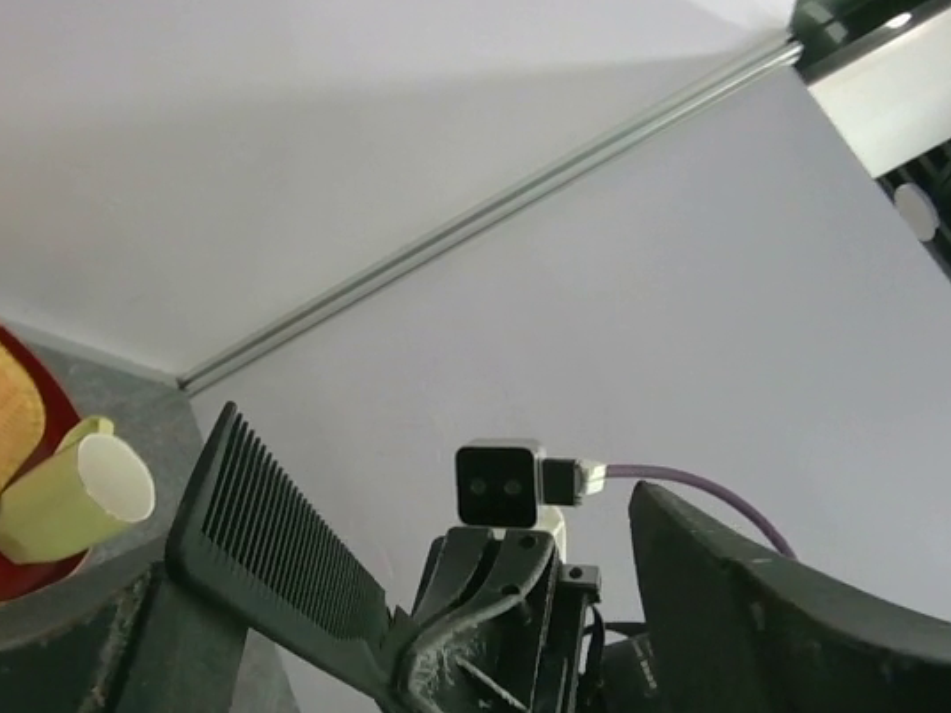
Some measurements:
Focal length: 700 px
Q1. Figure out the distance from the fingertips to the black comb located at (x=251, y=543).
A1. about 4.2 cm

